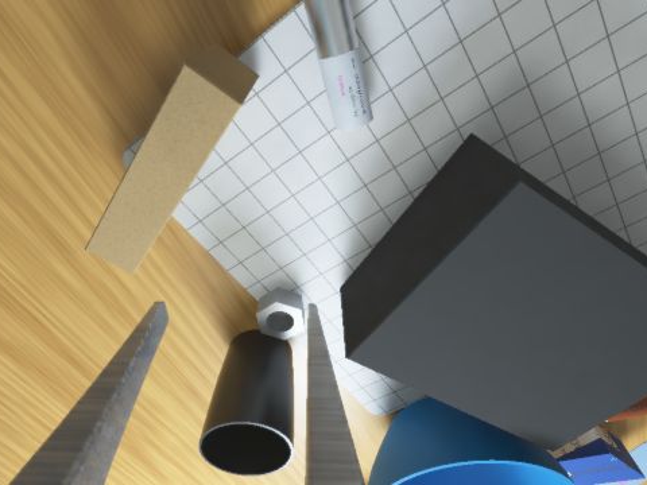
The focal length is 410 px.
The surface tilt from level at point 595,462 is 15 deg.
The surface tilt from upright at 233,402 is 2 deg.
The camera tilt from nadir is 32 deg.
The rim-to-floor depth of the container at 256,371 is 0.076 meters.
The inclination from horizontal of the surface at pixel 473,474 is 60 deg.
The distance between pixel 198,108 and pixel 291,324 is 0.178 meters.
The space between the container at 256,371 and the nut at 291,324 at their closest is 0.012 meters.
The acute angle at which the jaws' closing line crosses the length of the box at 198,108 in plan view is 54 deg.
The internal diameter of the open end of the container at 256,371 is 0.059 meters.
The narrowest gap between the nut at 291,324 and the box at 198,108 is 0.087 meters.
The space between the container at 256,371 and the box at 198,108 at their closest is 0.107 meters.
